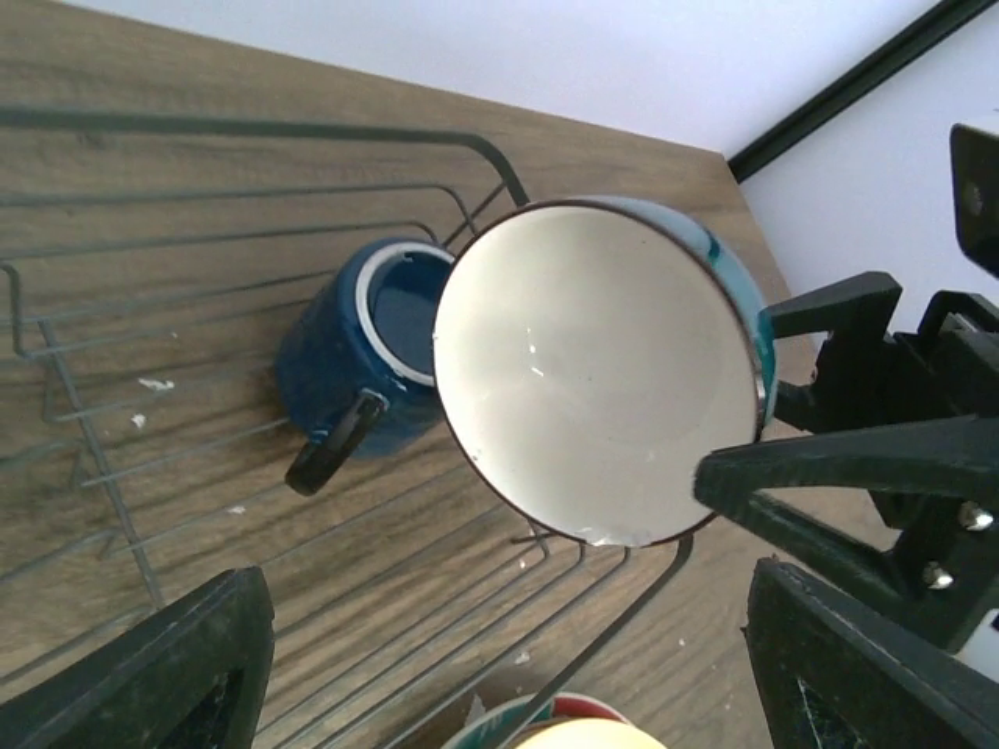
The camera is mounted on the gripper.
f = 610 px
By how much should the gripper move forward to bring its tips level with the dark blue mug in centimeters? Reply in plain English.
Looks like 15.8 cm.

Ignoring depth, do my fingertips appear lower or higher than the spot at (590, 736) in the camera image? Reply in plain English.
In the camera image, the fingertips appear higher than the spot at (590, 736).

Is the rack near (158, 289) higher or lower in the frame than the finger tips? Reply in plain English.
In the frame, the rack near (158, 289) appears higher than the finger tips.

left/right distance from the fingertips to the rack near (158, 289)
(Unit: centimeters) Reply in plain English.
Should be 18.0 cm left.

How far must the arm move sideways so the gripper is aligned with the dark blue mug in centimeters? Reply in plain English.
Best guess: 6.2 cm left.

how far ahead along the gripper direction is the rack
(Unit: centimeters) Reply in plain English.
Approx. 23.2 cm.

